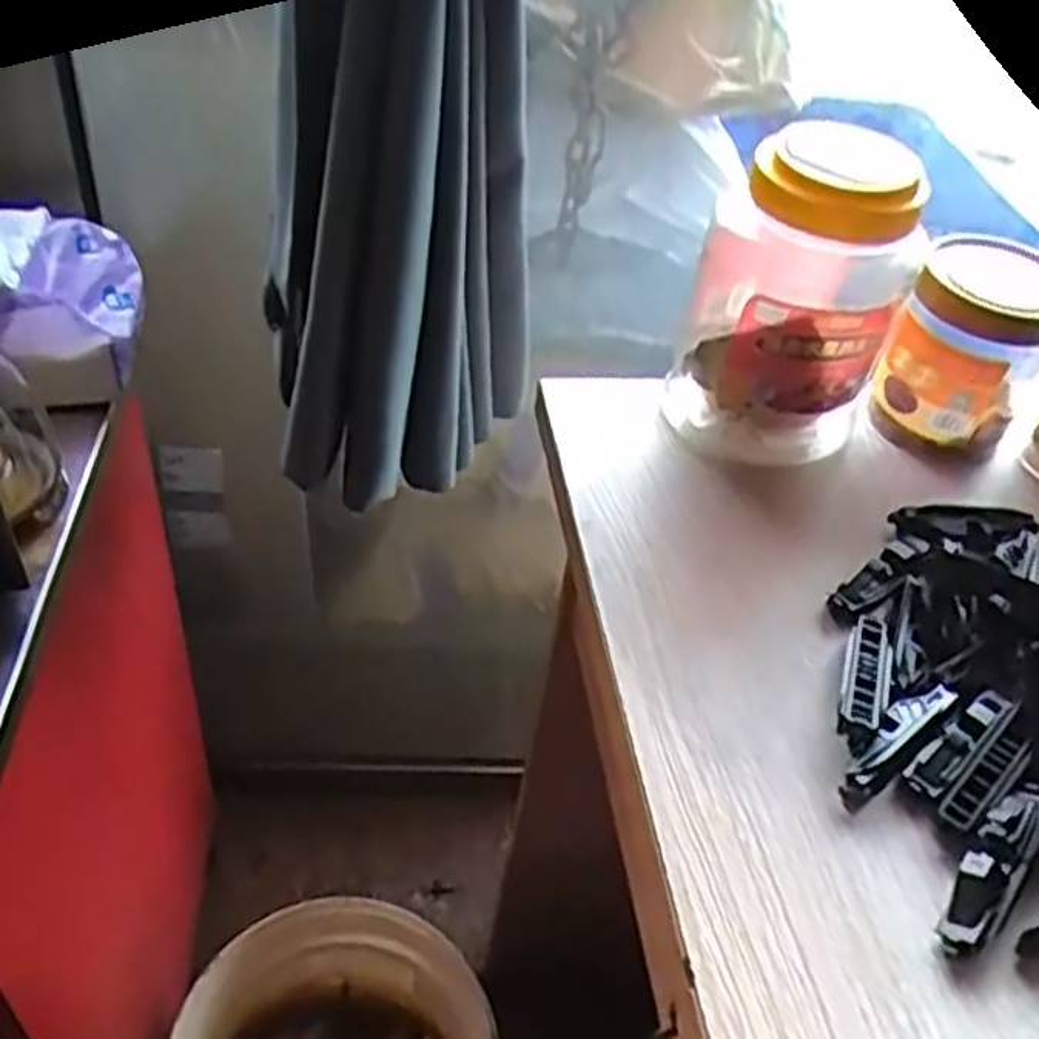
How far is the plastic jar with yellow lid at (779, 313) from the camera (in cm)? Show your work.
Edge pixels: (857, 126), (744, 463)
Actual span ≈ 19.8 cm
Span in pixels = √((857 - 744)² + (463 - 126)²) = 355 px
Focal length ≈ 1000 px
Depth = focal length · actual span / span in pixels = 1000 · 19.8 / 355 = 55.8 cm
